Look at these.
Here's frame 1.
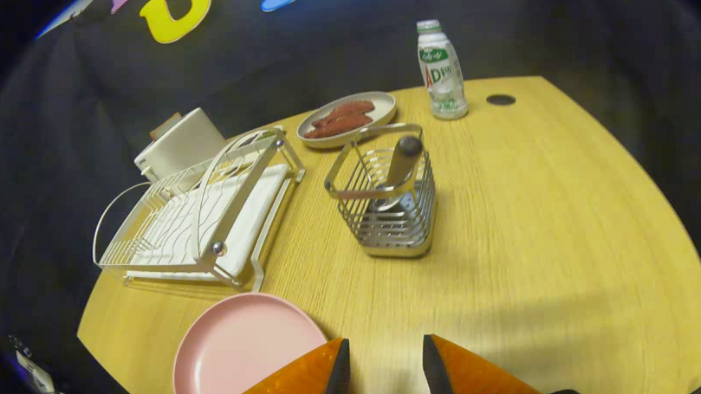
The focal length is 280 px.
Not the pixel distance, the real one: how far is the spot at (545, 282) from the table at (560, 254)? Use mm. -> 38 mm
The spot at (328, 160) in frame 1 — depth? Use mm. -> 471 mm
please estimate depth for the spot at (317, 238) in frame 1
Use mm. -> 330 mm
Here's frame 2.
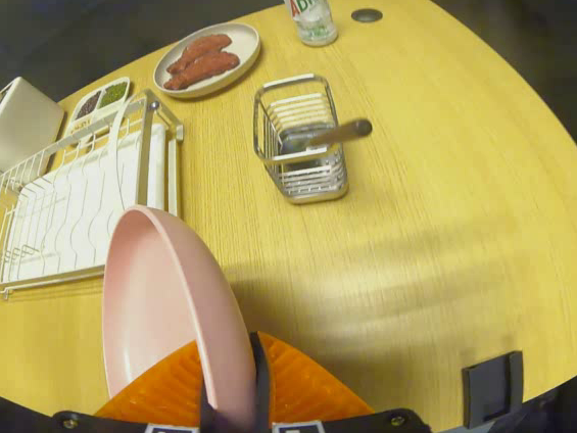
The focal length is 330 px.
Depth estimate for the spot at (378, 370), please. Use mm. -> 254 mm
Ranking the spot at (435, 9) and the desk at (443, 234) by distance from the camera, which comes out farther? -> The spot at (435, 9)
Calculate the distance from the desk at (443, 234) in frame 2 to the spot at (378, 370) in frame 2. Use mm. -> 155 mm
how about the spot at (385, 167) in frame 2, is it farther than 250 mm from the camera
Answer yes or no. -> Yes
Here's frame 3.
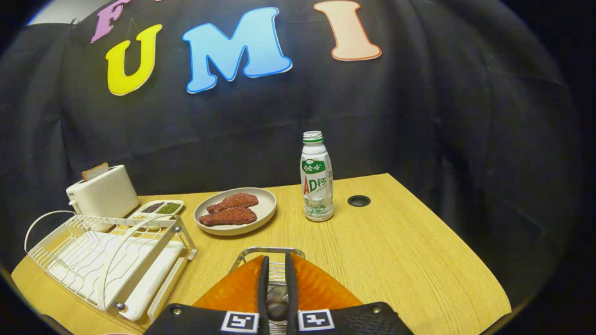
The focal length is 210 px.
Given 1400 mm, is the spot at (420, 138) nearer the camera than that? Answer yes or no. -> Yes
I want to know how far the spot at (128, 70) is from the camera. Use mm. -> 518 mm
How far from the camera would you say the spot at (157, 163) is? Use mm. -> 629 mm
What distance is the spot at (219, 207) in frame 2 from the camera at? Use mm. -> 386 mm
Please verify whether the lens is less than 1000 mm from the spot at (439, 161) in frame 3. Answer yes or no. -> Yes
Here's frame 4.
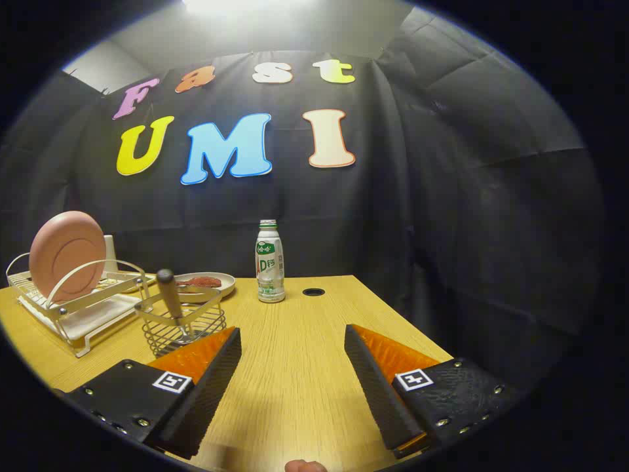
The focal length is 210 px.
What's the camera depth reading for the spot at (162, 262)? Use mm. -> 635 mm
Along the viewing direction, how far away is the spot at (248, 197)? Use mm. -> 675 mm
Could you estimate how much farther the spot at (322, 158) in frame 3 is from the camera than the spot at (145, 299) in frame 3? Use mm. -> 209 mm
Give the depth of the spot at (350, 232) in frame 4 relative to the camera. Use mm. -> 711 mm
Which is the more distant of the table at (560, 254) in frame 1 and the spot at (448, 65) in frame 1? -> The spot at (448, 65) in frame 1
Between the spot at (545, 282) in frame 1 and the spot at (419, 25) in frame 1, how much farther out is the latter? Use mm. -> 164 mm
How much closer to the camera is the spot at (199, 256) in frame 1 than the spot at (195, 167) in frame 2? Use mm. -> 193 mm
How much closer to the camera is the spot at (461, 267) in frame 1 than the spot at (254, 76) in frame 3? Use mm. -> 334 mm
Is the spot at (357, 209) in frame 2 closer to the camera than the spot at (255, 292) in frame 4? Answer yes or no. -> Yes
